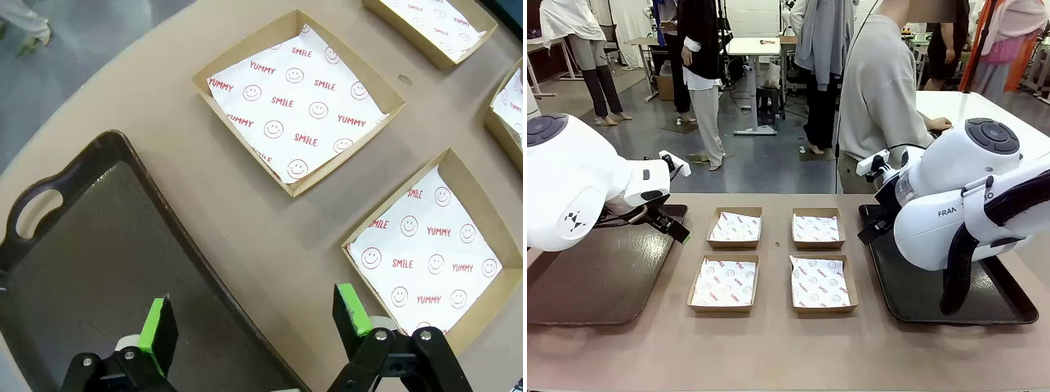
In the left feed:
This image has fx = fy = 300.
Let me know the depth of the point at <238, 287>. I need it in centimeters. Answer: 24.2 centimeters
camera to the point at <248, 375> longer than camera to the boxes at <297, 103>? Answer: No
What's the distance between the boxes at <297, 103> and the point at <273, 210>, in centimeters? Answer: 10.2 centimeters
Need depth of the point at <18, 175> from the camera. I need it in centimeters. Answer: 28.7 centimeters
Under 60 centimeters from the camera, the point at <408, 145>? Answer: Yes
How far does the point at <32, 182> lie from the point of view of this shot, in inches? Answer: 11.1 inches
